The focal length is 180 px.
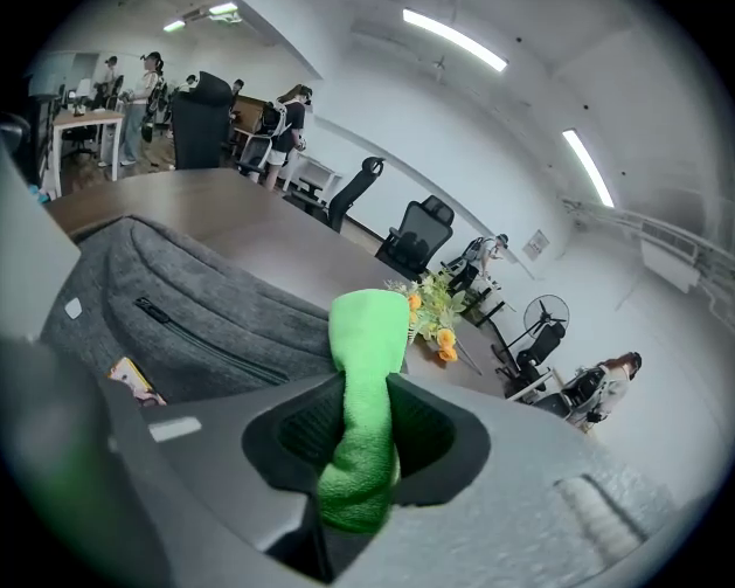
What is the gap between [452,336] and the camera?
1.203 ft

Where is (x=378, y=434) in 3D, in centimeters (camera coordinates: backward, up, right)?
(-8.0, -7.4, 0.5)

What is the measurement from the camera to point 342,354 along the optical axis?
0.109 metres

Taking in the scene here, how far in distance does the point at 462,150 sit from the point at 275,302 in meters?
3.469

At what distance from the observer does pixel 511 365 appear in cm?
245.6

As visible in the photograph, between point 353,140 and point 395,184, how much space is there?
3.527 ft

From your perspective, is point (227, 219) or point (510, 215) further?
point (510, 215)

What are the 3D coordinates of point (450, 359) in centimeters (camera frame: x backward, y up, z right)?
(-36.0, -14.7, 18.3)

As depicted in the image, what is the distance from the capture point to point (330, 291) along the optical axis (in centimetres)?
33.7

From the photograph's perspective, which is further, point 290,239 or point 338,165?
point 338,165

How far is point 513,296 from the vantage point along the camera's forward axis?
10.601 ft

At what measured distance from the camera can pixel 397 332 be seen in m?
0.119

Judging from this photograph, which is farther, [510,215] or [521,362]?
[510,215]

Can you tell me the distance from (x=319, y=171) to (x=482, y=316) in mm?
4290

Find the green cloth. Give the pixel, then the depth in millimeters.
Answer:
[367,379], 93 millimeters

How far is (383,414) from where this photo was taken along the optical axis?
86 millimetres

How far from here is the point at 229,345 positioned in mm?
126

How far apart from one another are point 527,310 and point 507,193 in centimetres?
201.9
